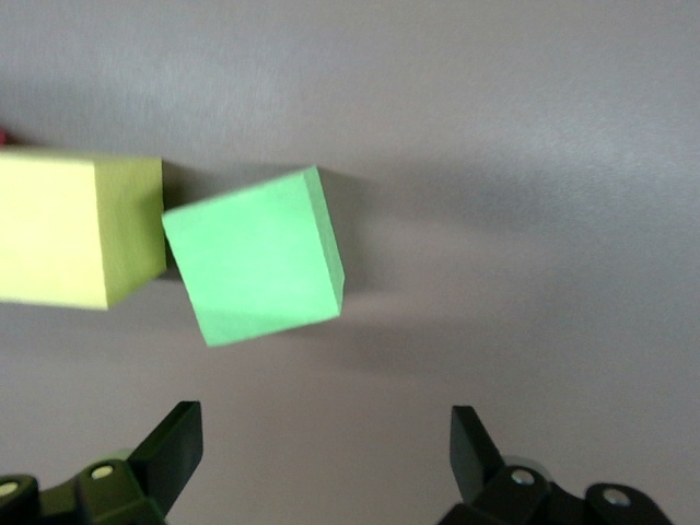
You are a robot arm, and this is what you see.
### How far is the green block at (254, 248) beyond where the jaws currently end, along the gripper axis? Tell me briefly.
Estimated 1.2 cm.

### What's the gripper-frame vertical offset between the gripper's line and the green block at (254, 248)? Answer in a sentence.
That's 6.9 cm up, gripper frame.

### what sideways move puts the gripper in line with the green block at (254, 248)? Tell me briefly.
Approximately 3.0 cm to the left.

